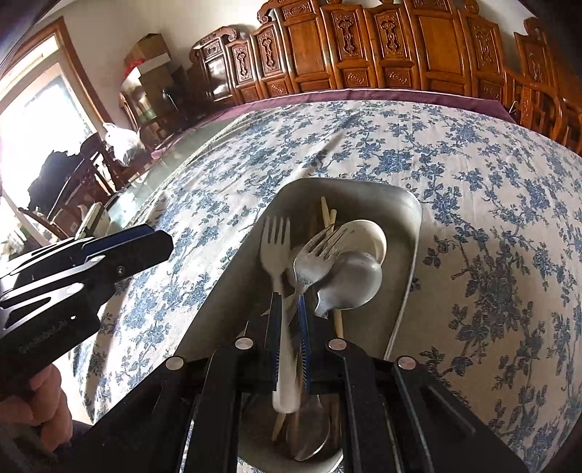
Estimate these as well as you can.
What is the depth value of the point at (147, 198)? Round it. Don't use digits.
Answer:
Forty-six centimetres.
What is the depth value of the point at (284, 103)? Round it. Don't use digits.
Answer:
Ninety-seven centimetres.
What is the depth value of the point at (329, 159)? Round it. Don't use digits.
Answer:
Thirty centimetres.
